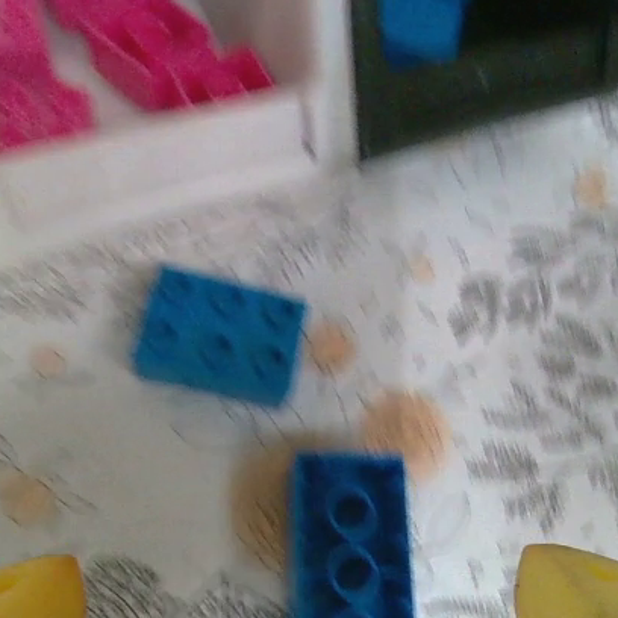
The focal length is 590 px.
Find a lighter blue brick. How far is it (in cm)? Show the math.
Pixel: (220, 333)
Edge pixels: (140, 318), (300, 355)
Apparent span = sqrt((300 - 140)^2 + (355 - 318)^2) = 164 px
Actual span ≈ 4.9 cm
Distance from the camera = focal length * actual span / apparent span = 590 * 4.9 / 164 = 17.6 cm
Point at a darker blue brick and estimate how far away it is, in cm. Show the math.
Pixel: (352, 599)
Edge pixels: (291, 580), (410, 576)
Apparent span = sqrt((410 - 291)^2 + (580 - 576)^2) = 119 px
Actual span ≈ 3.2 cm
Distance from the camera = focal length * actual span / apparent span = 590 * 3.2 / 119 = 15.9 cm
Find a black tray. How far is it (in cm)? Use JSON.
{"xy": [496, 84], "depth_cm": 21.0}
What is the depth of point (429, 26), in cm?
21.3
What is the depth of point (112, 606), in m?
0.163
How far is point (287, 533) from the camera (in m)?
0.178
